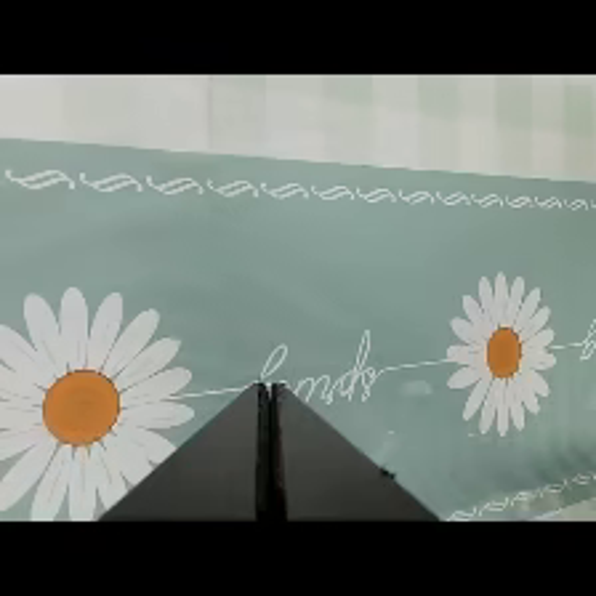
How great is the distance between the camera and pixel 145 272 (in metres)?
0.340

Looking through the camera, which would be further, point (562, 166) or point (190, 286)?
point (562, 166)

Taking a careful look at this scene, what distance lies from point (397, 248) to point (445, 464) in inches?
6.26

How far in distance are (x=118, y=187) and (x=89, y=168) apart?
1.7 centimetres

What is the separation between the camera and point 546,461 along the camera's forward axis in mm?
517

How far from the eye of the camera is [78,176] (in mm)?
322

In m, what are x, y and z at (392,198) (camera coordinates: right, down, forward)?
(0.077, -0.074, 0.431)

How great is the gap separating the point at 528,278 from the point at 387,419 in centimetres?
17.7

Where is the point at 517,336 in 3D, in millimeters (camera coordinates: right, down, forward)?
(187, 22, 498)

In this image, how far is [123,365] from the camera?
1.096 feet

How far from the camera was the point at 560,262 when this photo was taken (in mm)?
527

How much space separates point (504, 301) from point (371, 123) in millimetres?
177

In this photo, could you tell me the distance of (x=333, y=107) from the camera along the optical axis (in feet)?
1.328

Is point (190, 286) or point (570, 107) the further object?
point (570, 107)

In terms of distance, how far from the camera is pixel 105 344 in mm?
329

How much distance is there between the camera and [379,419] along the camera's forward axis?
425 millimetres

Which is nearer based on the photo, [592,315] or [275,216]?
[275,216]

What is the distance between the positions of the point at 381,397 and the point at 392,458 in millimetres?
43

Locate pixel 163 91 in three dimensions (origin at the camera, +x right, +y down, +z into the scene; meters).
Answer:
(-0.062, -0.117, 0.346)

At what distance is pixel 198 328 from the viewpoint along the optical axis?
1.169ft

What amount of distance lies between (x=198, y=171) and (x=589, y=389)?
1.287 feet
